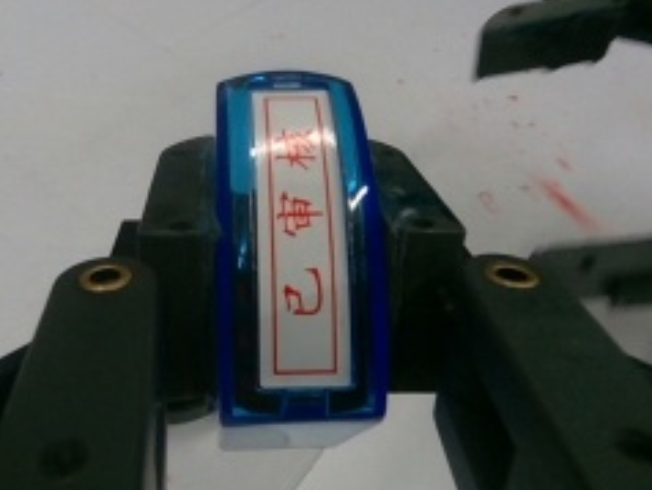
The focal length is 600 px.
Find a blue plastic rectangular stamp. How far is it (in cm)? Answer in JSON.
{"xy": [299, 245], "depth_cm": 8.9}
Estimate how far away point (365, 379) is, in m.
0.09
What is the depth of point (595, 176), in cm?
32.8
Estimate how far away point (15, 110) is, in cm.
29.1
